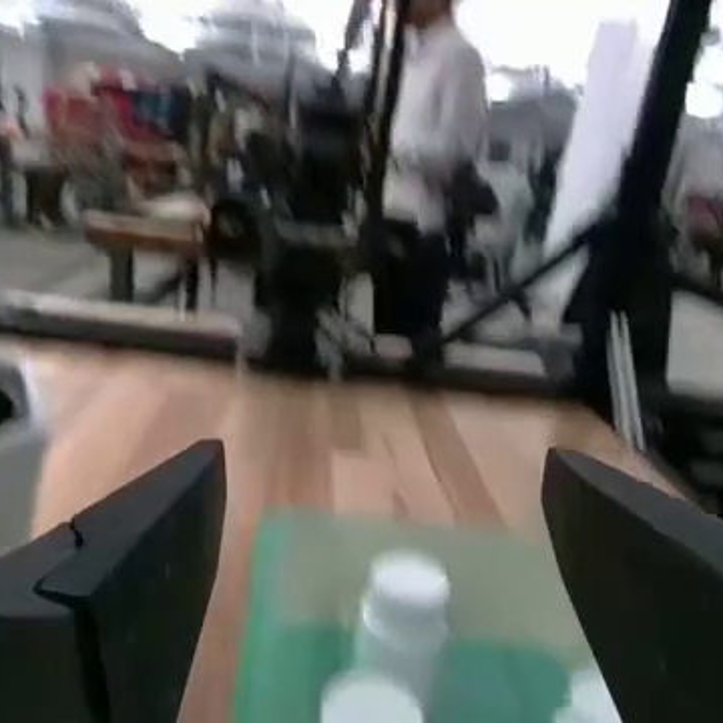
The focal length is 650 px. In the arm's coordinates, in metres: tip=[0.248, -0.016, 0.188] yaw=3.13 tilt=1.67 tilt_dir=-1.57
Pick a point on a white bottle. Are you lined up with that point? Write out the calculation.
White bottle: pixel (400, 635)
Going straight down, the gripper lands: below the picture
Offset right in the picture ≈ 0.034 m
Offset up in the picture ≈ 0.143 m
Picture right, in the arm's axes = (cos(yaw), sin(yaw)) = (cos(3.13), sin(3.13)) = (-1.000, 0.012)
Picture up, in the arm's axes = (-sin(yaw), cos(yaw)) = (-0.012, -1.000)
Move = offset right × picture right + offset up × picture up = 0.034 × (-1.000, 0.012) + 0.143 × (-0.012, -1.000) = (-0.036, -0.143) m
Goal = tip + move = (0.248, -0.016) + (-0.036, -0.143) = (0.212, -0.159) m
Length of the move = √((-0.036)² + (-0.143)²) = 0.147 m
Lined up (within 0.02 m)? 0.147 ≥ 0.02, so no
